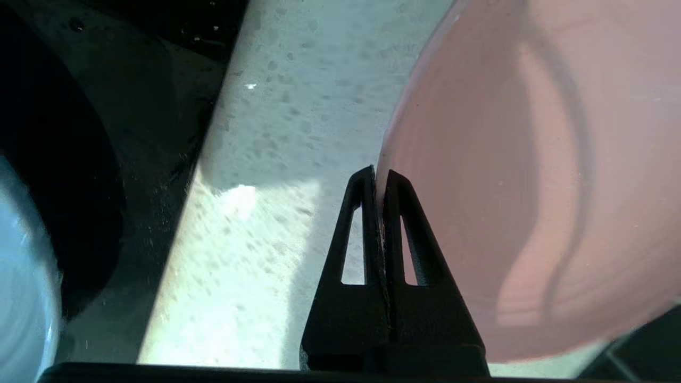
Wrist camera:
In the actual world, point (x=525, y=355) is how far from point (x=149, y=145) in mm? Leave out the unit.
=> 209
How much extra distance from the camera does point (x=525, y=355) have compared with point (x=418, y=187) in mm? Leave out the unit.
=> 47
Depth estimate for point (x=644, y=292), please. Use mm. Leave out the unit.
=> 194
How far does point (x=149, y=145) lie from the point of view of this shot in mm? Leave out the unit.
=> 119
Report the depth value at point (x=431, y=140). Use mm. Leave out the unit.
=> 135
